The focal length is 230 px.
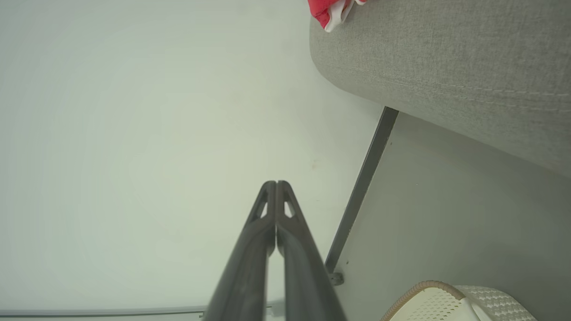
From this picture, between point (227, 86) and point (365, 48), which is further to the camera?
point (227, 86)

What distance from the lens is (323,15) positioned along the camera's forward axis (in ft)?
0.92

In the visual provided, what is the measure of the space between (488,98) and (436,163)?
0.44 metres

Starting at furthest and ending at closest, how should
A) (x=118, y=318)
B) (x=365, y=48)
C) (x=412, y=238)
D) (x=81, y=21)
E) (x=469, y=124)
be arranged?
(x=118, y=318)
(x=412, y=238)
(x=81, y=21)
(x=365, y=48)
(x=469, y=124)

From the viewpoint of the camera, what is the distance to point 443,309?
38.9cm

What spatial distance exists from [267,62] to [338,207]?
1.590ft

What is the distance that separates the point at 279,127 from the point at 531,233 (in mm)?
528

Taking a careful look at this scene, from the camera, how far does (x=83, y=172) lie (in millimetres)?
545

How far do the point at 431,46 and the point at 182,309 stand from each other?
105.3 cm

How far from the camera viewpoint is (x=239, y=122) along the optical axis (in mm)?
579

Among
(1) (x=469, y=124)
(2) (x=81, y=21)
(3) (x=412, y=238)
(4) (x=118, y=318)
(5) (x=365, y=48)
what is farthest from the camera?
(4) (x=118, y=318)

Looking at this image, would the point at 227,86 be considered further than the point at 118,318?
No

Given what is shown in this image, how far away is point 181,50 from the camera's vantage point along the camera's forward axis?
1.623 ft

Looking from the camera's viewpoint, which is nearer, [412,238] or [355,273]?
[412,238]

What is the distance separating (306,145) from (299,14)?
0.973ft

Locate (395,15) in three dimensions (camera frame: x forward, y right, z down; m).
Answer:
(0.208, 0.096, -0.127)

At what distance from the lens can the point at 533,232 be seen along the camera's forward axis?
33.6 centimetres

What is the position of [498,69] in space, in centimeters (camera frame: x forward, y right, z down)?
(13.6, 12.7, -5.5)

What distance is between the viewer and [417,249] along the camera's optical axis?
1.785 ft

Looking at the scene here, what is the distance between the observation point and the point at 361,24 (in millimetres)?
261

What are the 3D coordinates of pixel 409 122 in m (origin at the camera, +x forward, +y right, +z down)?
(0.624, 0.334, -0.103)

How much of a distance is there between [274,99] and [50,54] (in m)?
0.45

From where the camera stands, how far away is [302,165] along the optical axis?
0.66 meters
